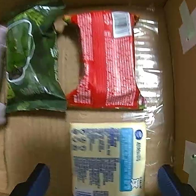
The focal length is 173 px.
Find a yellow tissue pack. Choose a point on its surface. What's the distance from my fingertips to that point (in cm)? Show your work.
Where the fingertips would meet: pixel (105, 168), depth ≈ 12.9 cm
Yellow tissue pack: pixel (107, 174), depth ≈ 12.7 cm
Ahead = object depth - fingertip depth = 12.7 - 12.9 = -0.2 cm
Right of the fingertips ≈ 0.1 cm
Down from the fingertips ≈ 0.5 cm
Straight-line distance = √(ahead² + right² + down²) = √((-0.2)² + 0.1² + 0.5²) = 0.5 cm
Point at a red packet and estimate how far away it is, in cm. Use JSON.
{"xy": [107, 59], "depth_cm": 14.1}
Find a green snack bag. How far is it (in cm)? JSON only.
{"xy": [31, 59], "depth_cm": 13.2}
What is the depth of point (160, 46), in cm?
16.8
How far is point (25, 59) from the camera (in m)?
0.13
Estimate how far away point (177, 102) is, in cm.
15.8
